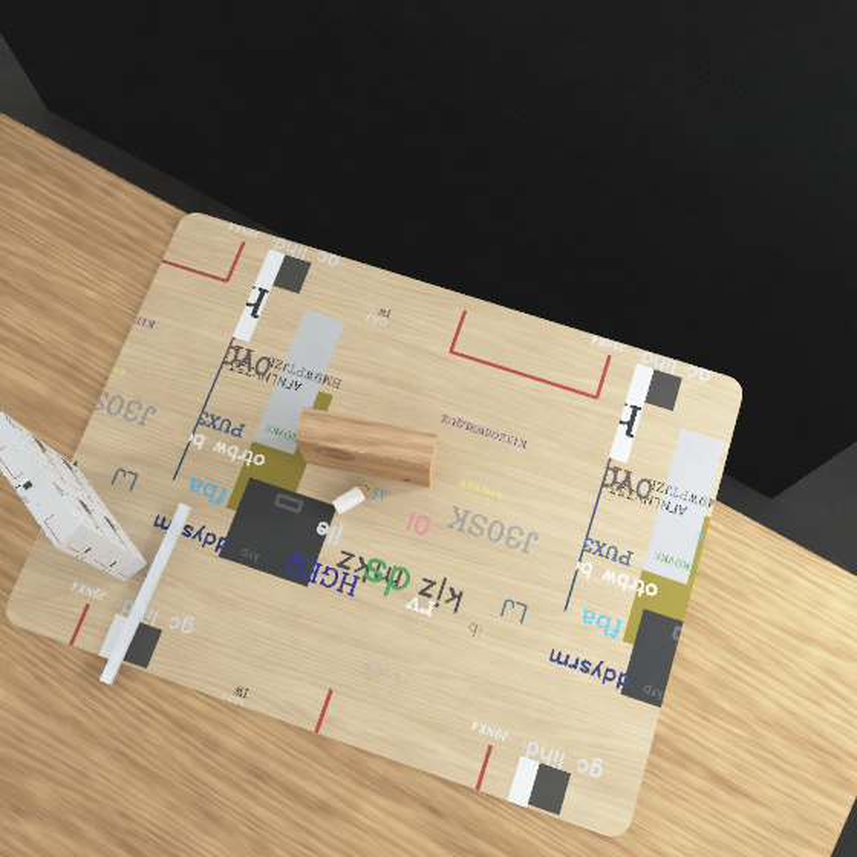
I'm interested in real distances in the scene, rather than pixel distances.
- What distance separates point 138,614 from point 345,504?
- 0.19 m
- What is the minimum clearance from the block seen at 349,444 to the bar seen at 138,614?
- 0.10 m
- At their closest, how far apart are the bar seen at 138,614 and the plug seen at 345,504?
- 0.12 m
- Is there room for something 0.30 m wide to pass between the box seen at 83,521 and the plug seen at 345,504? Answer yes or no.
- no
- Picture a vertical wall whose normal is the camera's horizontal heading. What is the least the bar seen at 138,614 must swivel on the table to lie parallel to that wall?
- 69°
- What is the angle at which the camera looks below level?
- 73°
